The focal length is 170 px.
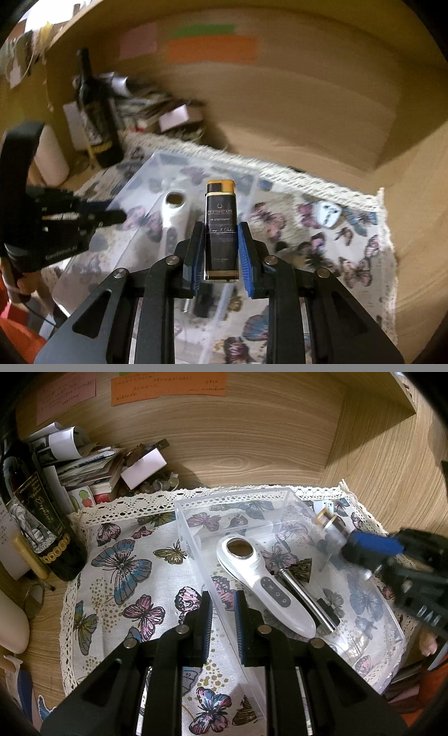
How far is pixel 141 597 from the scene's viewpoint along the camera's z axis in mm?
173

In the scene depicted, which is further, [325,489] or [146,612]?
[325,489]

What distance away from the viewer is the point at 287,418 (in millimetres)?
271

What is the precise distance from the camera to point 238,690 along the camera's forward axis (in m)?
0.124

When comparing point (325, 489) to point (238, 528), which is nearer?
point (238, 528)

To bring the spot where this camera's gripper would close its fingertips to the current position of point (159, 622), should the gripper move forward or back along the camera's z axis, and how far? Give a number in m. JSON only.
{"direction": "forward", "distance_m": 0.027}

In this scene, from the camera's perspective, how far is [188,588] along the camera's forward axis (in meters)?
0.187

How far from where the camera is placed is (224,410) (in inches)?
9.43

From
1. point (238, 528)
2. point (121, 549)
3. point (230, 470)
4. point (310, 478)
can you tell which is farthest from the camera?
point (310, 478)

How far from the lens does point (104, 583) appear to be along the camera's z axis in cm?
17.6

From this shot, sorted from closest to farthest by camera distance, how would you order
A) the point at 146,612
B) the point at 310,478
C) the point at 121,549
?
the point at 146,612 < the point at 121,549 < the point at 310,478

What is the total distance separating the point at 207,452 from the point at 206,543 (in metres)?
0.200

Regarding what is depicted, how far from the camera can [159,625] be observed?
6.13 inches

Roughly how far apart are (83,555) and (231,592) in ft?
0.715

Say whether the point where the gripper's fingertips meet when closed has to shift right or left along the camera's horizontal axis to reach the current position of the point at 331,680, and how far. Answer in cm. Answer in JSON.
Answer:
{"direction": "right", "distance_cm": 4.2}

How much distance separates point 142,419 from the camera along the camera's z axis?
0.208 m

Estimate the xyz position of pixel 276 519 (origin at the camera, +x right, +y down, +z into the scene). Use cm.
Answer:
(9.0, -5.9, 27.7)

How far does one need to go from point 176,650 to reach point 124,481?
0.927 ft

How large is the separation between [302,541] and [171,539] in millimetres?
201

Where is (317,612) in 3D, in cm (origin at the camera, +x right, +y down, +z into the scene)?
(10.6, 6.5, 16.6)

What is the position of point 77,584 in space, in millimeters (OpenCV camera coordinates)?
(-199, 41, 170)

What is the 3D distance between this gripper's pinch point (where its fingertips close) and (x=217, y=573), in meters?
0.081

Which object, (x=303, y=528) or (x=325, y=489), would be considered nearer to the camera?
(x=303, y=528)

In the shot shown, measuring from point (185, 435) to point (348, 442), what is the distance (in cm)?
40.1

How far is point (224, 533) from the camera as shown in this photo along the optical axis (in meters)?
0.257

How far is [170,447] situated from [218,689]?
37.2 centimetres

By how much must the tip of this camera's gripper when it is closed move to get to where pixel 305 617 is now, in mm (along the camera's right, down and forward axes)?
(90, 34, 32)
